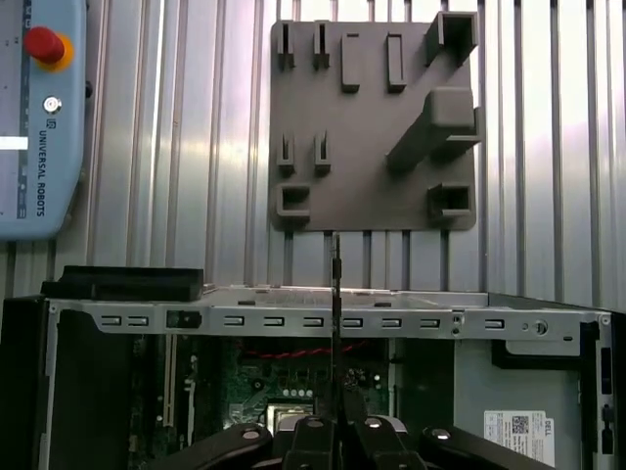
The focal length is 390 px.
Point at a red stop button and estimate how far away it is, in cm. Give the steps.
Location: (44, 46)
Opposite edges: (36, 58), (53, 31)
Size in the image = sqrt((53 - 36)**2 + (58 - 31)**2) = 32 px
Actual size ~ 2.8 cm
Distance = focal length * actual size / size in the image = 390 * 2.8 / 32 = 34.1 cm
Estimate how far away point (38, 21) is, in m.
0.36
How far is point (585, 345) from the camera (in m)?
0.22
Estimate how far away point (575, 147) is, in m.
0.40
